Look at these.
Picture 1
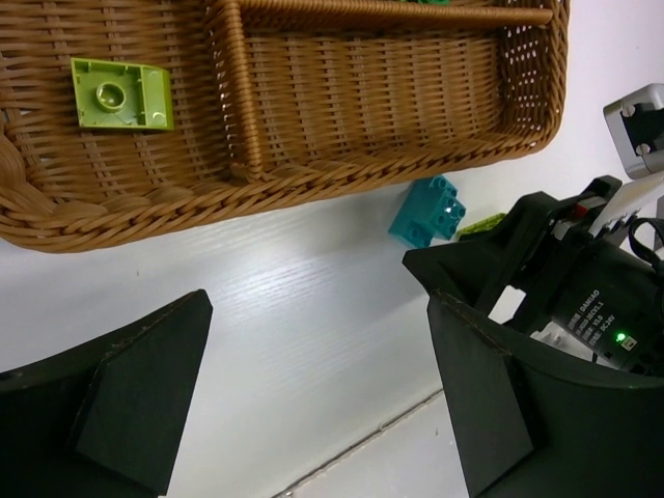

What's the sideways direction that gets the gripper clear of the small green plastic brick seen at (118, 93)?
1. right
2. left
1. right
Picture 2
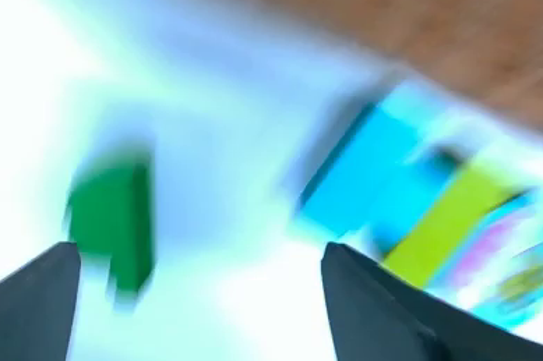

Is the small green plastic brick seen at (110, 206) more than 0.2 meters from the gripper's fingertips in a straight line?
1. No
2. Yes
1. No
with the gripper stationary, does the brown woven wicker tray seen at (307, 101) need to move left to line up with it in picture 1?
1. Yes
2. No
2. No
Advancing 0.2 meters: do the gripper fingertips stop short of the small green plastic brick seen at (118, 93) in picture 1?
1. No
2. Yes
1. No
